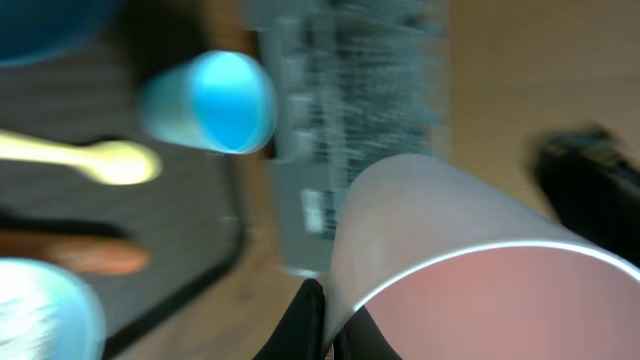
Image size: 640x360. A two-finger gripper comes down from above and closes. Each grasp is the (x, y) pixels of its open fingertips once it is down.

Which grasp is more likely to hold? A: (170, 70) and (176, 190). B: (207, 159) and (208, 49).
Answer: B

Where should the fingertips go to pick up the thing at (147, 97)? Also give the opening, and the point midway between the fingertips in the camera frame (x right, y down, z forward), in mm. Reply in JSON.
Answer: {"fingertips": [[198, 47], [218, 161]], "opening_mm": 90, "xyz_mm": [-92, -60, 260]}

